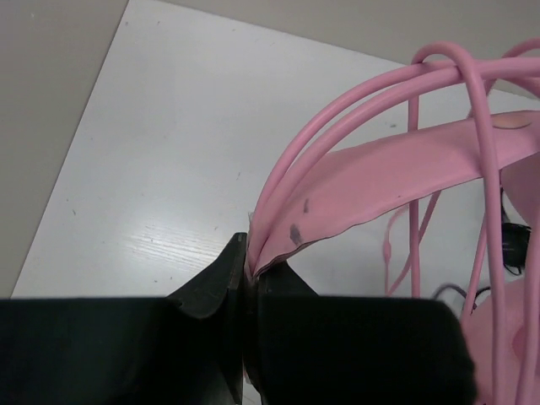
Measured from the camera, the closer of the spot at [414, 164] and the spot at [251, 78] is the spot at [414, 164].
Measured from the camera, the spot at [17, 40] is 432 millimetres away.
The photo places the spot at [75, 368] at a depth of 30 millimetres.
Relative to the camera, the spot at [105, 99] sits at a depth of 608 millimetres.
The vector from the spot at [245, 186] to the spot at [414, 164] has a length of 506 millimetres.
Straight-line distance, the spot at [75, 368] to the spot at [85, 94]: 690 millimetres.
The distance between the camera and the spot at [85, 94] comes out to 601 millimetres.
